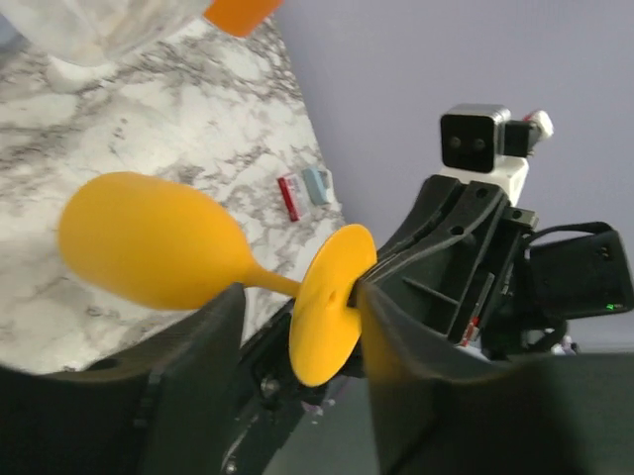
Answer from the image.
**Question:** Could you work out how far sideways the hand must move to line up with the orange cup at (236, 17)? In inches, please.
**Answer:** 1.7 inches left

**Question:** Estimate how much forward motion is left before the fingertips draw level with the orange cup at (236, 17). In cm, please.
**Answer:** 17.5 centimetres

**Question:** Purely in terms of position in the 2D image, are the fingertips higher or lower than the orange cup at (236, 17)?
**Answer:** lower

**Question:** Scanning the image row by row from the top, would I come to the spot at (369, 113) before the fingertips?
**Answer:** yes

